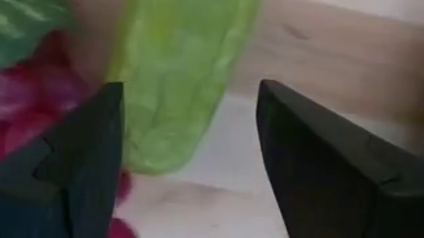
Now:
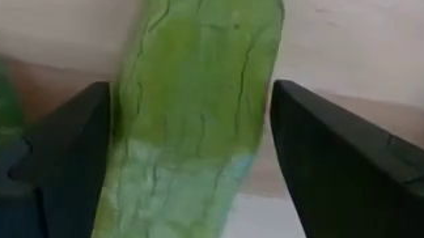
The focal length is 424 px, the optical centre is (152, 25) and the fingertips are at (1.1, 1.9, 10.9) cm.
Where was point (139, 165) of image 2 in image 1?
[156, 24]
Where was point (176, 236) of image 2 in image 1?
[187, 88]
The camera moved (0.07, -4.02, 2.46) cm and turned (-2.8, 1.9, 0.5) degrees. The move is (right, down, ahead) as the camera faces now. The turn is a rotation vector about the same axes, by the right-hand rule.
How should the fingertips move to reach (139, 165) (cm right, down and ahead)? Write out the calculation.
Same point in image 1: (156, 24)
Lens distortion: small
Without the rotation = (156, 24) rotated by (2.8, -1.9, -0.5) degrees = (142, 3)
Parallax in y = 3 - 165 = -162 px
Pixels from centre = 3 - 25 = -22 px
Depth = (focal length · move down - pixels from centre · move ahead) / parallax = (424 · (-4.02) - (-22) · 2.46) / (-162) = (-1704.48 - (-54.12)) / (-162) = -1650.36 / (-162) = 10.2 cm
Right of the camera = (x - centre x) · depth / focal length = (139 - 152) · 10.2 / 424 = -0.3 cm
Down from the camera = (y - centre y) · depth / focal length = (165 - 25) · 10.2 / 424 = 3.4 cm
Offset = (right, down, depth) - fingertips = (-0.3, 3.4, 10.2) - (1.1, 1.9, 10.9) = (-1.4, 1.5, -0.7) cm
Between the fingers? maybe
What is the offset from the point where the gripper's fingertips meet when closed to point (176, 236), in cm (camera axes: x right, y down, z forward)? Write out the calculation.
Same point in image 1: (187, 88)
Lens distortion: small
Without the rotation = (187, 88) rotated by (2.8, -1.9, -0.5) degrees = (173, 67)
Parallax in y = 67 - 236 = -169 px
Pixels from centre = 67 - 25 = 42 px
Depth = (focal length · move down - pixels from centre · move ahead) / parallax = (424 · (-4.02) - 42 · 2.46) / (-169) = (-1704.48 - 103.32) / (-169) = -1807.8 / (-169) = 10.7 cm
Right of the camera = (x - centre x) · depth / focal length = (176 - 152) · 10.7 / 424 = 0.6 cm
Down from the camera = (y - centre y) · depth / focal length = (236 - 25) · 10.7 / 424 = 5.3 cm
Offset = (right, down, depth) - fingertips = (0.6, 5.3, 10.7) - (1.1, 1.9, 10.9) = (-0.5, 3.4, -0.2) cm
Between the fingers? no
